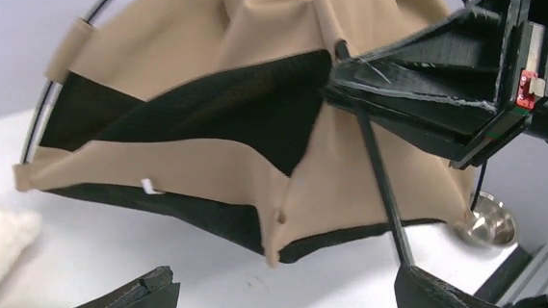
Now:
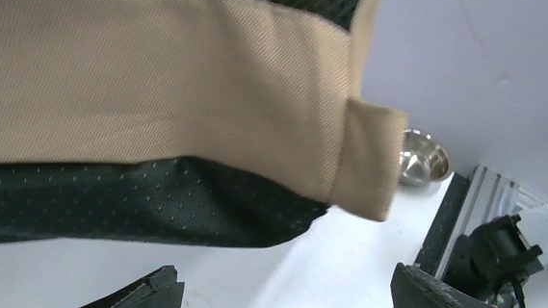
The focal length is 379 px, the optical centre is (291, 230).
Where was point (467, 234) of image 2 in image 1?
[513, 303]
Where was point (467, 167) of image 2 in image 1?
[533, 244]
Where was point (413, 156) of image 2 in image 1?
[481, 218]
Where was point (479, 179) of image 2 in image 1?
[541, 258]
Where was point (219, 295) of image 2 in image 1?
[276, 287]
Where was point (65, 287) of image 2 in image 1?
[160, 242]
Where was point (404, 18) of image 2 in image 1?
hidden
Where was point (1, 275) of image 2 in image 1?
[117, 218]
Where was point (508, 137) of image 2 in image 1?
out of view
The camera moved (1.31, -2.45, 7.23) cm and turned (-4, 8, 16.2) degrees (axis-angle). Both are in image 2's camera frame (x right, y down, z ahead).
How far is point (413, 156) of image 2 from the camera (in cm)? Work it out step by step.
Match in image 1: (481, 218)
Lens distortion: small
Corrected for the turn = (481, 218) rotated by (4, -8, -16.2) degrees = (407, 150)
Shift in x = 407 − 413 = -6 px, too small to triangulate
Depth ≈ 70.5 cm
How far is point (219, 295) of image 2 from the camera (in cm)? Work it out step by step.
Match in image 1: (276, 287)
Lens distortion: small
Corrected for the turn = (276, 287) rotated by (4, -8, -16.2) degrees = (236, 270)
Shift in y = 270 − 295 = -25 px
Pixels from centre = 270 − 230 = 40 px
Depth = (focal length × move down − pixels from centre × move ahead) ÷ shift = (379 × (-2.45) − 40 × 7.23) ÷ (-25) = (-928.55 − 289.2) ÷ (-25) = -1217.75 ÷ (-25) = 48.7 cm
